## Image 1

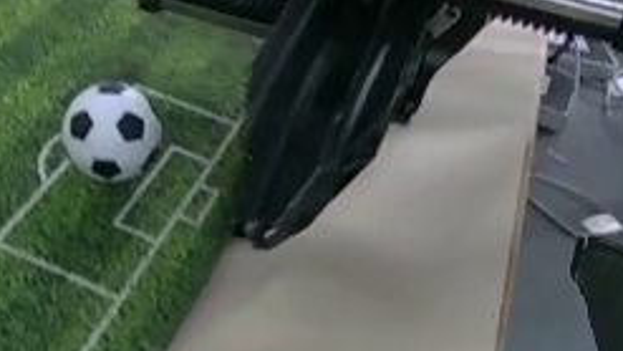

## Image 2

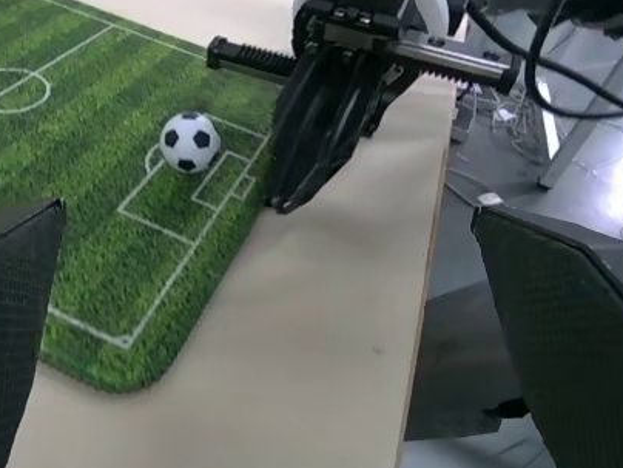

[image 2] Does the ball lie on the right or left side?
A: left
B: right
A
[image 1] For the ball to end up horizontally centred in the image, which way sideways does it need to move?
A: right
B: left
A
